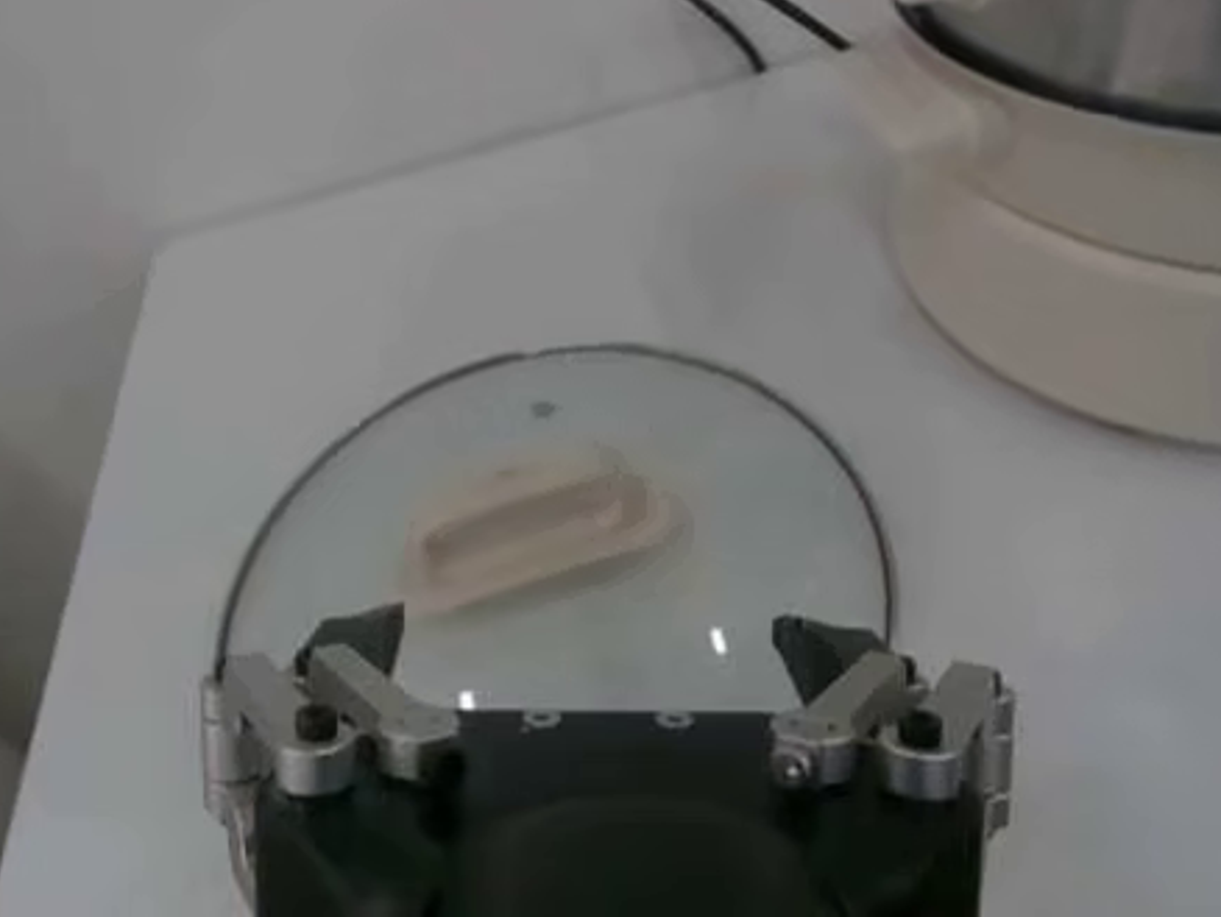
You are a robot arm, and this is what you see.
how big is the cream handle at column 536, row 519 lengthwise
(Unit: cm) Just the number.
10.1
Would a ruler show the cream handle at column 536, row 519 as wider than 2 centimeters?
yes
